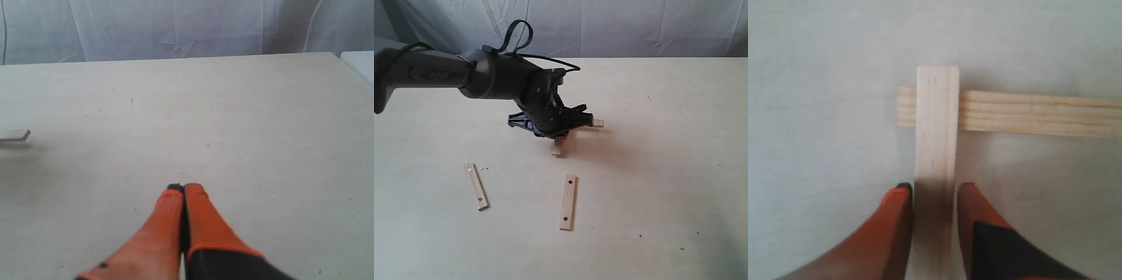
How far am I from the top stick seen at column 937, row 128, measured at the fingertips? -> 3 cm
